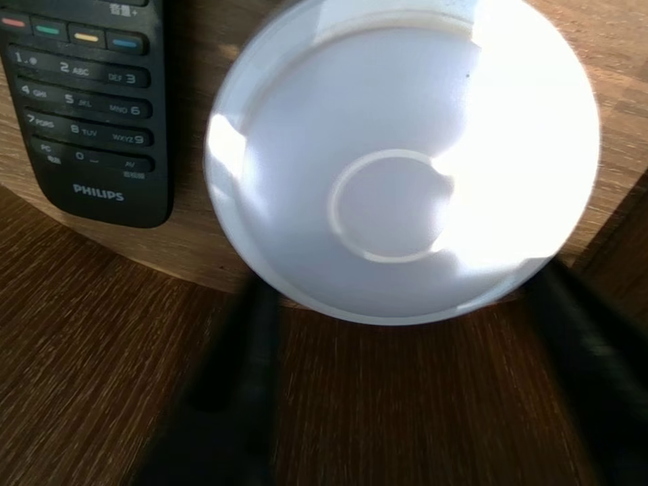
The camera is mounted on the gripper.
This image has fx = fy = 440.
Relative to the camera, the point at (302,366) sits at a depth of 17 cm.
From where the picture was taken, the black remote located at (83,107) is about 13 cm away.
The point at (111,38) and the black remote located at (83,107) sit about 2 cm from each other.
